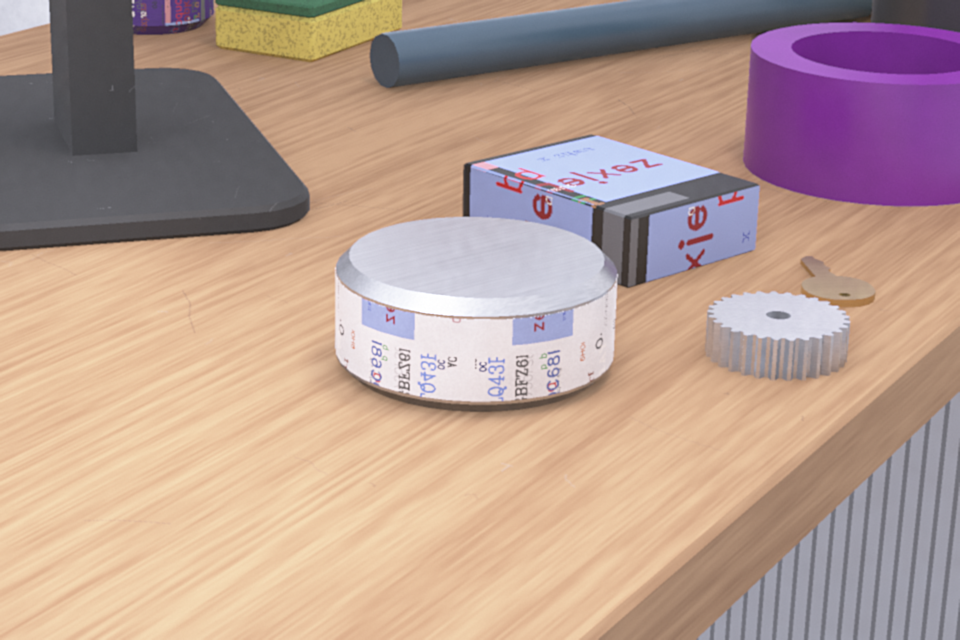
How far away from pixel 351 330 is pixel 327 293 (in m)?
0.086

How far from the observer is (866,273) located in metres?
0.745

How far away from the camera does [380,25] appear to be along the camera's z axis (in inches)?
42.05

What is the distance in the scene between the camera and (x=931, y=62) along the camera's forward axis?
886mm

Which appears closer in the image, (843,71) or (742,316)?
(742,316)

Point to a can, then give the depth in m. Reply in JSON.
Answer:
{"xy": [475, 313], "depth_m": 0.606}

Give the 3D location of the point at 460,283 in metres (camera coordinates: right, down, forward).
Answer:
(-0.006, -0.011, 0.619)

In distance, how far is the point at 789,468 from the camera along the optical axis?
590mm

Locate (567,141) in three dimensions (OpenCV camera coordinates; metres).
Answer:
(0.033, -0.067, 0.803)

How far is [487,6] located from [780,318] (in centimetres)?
51.8

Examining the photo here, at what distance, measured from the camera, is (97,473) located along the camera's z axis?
57.4 cm

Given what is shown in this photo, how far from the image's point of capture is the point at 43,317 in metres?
0.685

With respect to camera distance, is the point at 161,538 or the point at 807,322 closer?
the point at 161,538

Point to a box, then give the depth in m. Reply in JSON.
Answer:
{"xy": [620, 203], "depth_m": 0.730}

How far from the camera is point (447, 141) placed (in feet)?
2.933

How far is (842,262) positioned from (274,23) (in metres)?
0.369

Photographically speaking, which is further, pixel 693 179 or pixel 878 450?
pixel 693 179

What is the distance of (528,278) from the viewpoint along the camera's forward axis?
2.050 ft

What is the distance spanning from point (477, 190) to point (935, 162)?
0.595 ft
